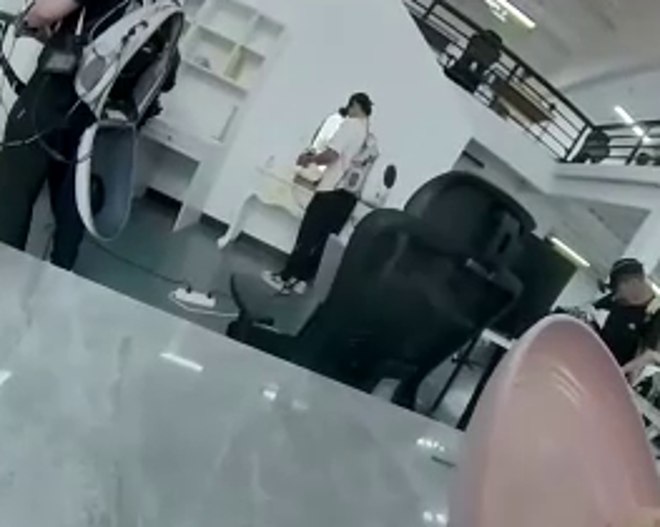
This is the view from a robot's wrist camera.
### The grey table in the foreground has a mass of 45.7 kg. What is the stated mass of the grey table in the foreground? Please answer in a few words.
45.7 kg

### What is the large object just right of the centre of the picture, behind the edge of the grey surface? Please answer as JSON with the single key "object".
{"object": "office chair"}

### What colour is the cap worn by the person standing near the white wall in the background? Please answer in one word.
Black

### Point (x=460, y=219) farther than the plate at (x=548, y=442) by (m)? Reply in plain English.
Close to 0.64 m.

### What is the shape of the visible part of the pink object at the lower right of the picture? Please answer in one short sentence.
It has a rounded, oval outline.

